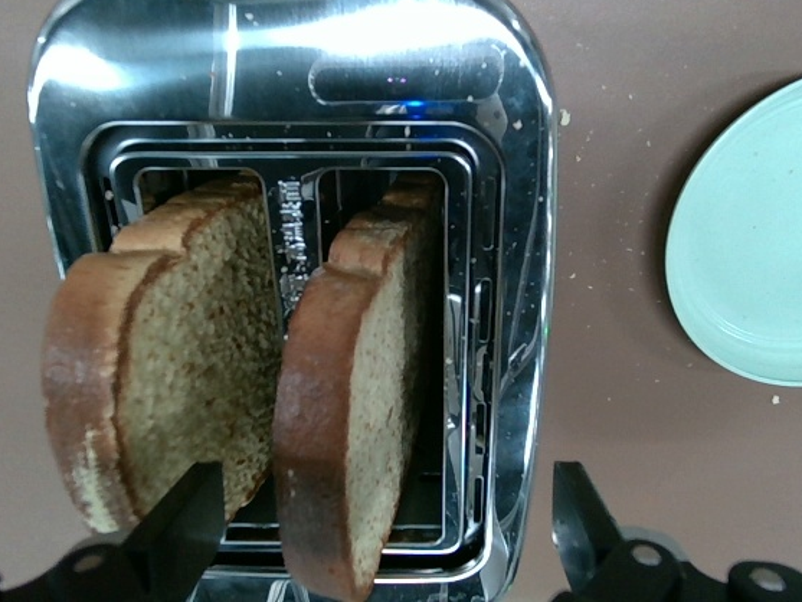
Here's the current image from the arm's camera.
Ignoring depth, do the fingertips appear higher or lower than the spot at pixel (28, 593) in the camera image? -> Higher
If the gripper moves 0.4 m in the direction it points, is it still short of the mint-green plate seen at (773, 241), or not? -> No
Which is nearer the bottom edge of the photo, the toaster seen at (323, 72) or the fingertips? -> The fingertips
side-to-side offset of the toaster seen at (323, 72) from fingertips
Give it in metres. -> Left 0.016 m
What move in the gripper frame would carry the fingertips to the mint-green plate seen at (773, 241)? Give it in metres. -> Right 0.226 m, up 0.060 m, forward 0.185 m
